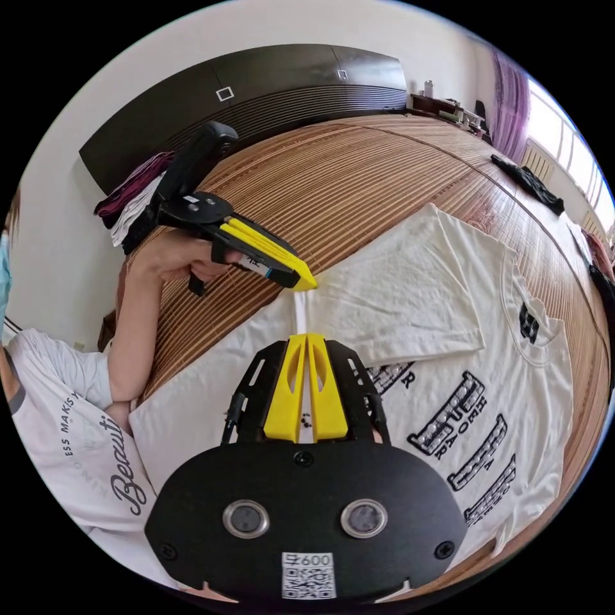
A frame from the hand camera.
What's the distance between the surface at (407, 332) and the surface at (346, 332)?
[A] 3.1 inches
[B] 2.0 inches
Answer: [A]
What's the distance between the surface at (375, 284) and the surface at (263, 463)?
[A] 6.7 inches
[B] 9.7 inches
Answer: [B]
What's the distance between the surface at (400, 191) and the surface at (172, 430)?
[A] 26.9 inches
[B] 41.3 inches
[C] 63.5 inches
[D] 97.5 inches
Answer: [A]
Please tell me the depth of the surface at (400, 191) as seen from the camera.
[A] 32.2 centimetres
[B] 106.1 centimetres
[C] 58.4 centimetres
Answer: [A]
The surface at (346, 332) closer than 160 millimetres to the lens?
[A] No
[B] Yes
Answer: [A]
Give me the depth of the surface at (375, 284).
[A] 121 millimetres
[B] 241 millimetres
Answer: [B]
